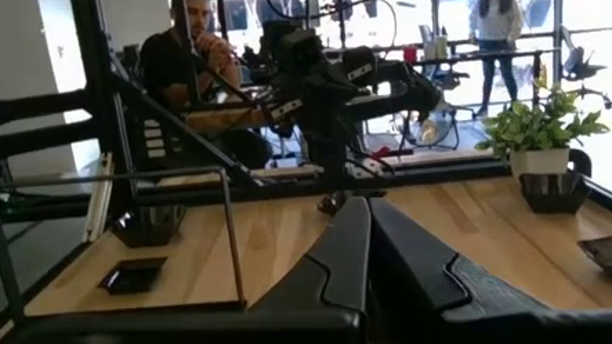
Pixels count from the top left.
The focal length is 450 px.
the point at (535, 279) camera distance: 45 cm
